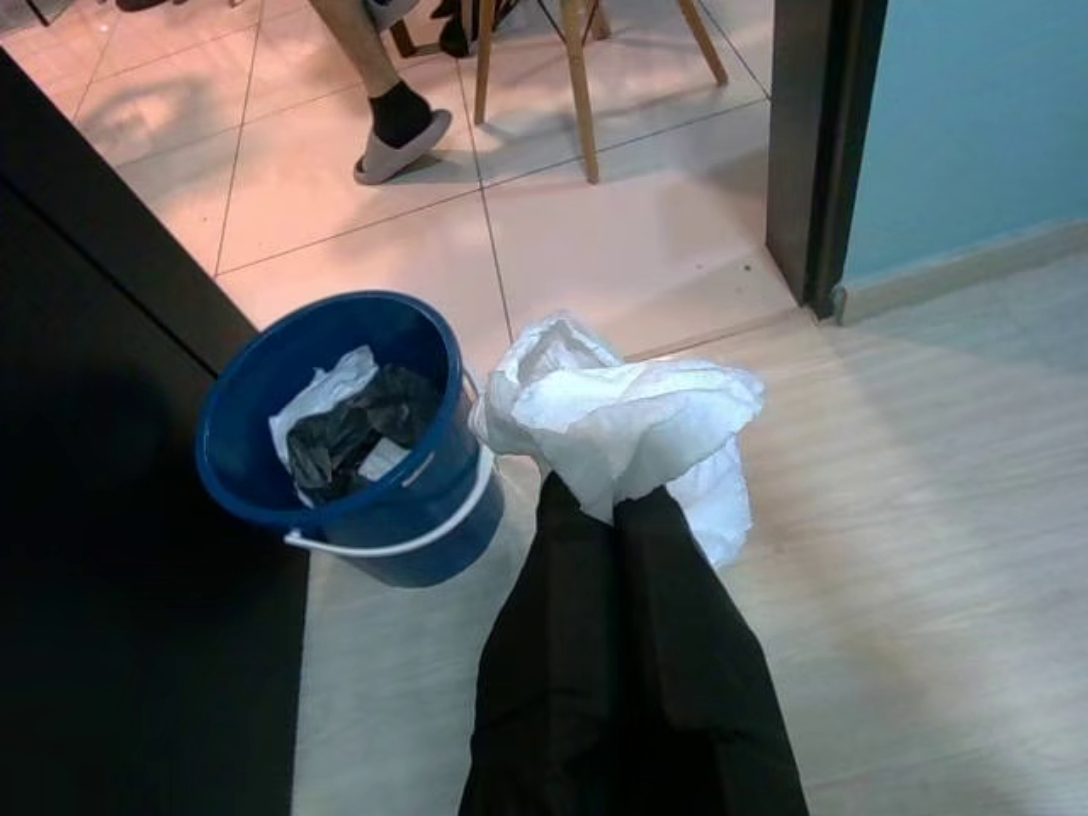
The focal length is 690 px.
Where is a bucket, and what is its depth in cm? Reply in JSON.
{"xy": [425, 519], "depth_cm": 72.0}
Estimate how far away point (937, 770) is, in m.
0.646
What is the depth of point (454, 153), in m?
1.374
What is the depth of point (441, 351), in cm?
75.5
